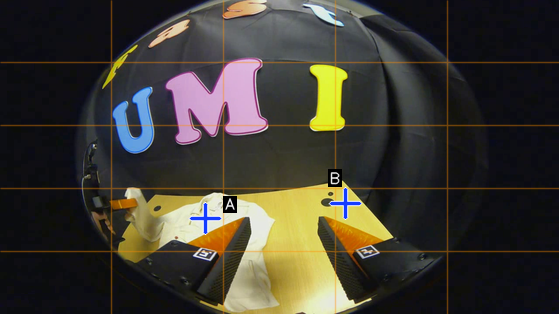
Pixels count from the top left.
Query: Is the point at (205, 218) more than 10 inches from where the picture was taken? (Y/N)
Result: Y
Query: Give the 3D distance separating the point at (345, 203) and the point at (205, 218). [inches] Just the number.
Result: 22.7
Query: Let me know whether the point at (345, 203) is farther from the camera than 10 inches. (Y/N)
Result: Y
